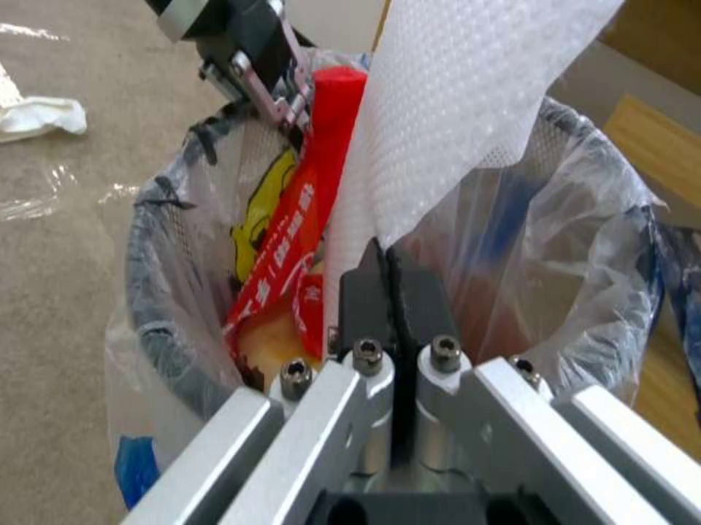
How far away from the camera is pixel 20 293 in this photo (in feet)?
1.67

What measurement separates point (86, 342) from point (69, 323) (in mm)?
36

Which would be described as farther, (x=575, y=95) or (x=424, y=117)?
(x=575, y=95)

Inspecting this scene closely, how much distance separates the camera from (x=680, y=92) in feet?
3.59

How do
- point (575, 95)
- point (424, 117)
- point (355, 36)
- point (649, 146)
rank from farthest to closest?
1. point (355, 36)
2. point (575, 95)
3. point (649, 146)
4. point (424, 117)

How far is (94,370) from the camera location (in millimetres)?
479

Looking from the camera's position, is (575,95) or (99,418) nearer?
(99,418)

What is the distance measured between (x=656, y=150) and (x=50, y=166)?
1.27 metres

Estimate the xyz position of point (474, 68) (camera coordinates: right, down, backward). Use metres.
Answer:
(0.039, -0.047, -0.114)

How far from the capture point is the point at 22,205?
1.981ft

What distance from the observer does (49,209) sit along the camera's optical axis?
2.032ft

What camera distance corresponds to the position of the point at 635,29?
1.08 metres

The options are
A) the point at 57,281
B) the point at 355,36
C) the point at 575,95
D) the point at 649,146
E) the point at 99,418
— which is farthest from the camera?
the point at 355,36

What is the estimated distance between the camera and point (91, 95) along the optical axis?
89.5cm

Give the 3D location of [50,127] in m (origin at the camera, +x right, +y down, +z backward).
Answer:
(-0.618, -0.207, -0.727)

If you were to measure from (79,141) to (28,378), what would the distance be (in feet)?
1.56

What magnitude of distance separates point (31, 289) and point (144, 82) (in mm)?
684

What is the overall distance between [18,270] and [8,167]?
0.719 feet

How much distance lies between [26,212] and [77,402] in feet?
1.05

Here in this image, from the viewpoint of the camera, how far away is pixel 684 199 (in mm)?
785

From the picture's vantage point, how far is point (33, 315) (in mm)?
496

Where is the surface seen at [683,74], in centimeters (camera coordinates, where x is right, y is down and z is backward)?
(98.6, -41.9, -106.4)
